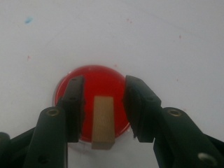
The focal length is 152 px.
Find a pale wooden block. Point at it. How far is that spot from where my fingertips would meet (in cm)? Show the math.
Where the fingertips would meet: at (104, 95), depth: about 11.2 cm
Pale wooden block: at (103, 121), depth: about 9.3 cm
Ahead = object depth - fingertip depth = 9.3 - 11.2 = -1.9 cm
Right of the fingertips: about -0.2 cm
Down from the fingertips: about 1.5 cm
Distance = sqrt(ahead^2 + right^2 + down^2) = sqrt((-1.9)^2 + (-0.2)^2 + 1.5^2) = 2.4 cm
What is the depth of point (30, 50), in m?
0.180
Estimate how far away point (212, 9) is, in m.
0.241
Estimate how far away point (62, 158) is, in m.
0.050
